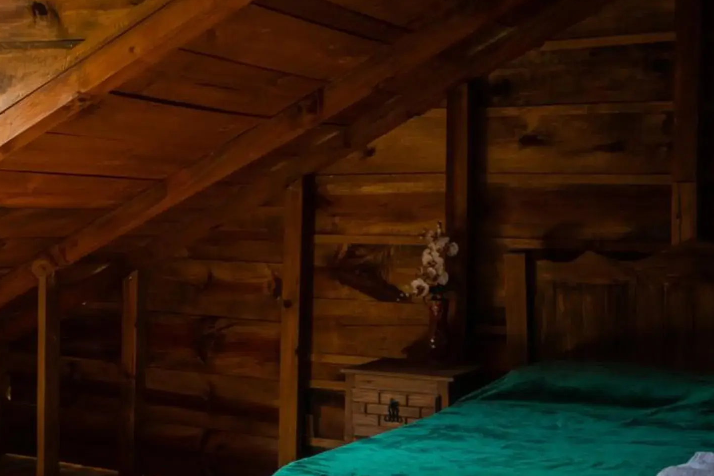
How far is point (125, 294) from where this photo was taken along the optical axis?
5013 millimetres

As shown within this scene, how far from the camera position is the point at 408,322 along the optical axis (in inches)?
180

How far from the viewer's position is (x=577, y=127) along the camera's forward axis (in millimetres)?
4267

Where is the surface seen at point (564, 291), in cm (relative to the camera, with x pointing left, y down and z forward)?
(-75, 19, 422)

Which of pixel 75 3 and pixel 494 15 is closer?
pixel 75 3

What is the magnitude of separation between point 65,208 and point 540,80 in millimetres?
1827

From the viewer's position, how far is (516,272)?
4285mm

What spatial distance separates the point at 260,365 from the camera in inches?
191

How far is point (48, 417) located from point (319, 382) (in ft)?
3.74

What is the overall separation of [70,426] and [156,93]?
255 cm

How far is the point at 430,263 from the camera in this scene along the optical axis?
4.35m

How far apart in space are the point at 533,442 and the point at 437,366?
117 centimetres

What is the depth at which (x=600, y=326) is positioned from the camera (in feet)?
13.7

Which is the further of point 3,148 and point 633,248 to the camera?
point 633,248

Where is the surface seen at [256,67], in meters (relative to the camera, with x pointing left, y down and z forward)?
(0.30, -0.51, 3.36)

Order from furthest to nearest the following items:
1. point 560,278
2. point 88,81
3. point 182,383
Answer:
point 182,383, point 560,278, point 88,81

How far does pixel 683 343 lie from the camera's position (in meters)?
4.05

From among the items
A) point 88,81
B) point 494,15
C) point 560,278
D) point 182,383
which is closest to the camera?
point 88,81

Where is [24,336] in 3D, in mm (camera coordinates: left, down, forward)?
(1597, 473, 5326)

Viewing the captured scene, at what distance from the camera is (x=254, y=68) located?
3.36 m

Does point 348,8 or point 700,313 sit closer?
point 348,8

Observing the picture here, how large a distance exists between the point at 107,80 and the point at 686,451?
174 cm

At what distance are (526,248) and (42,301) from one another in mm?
1925
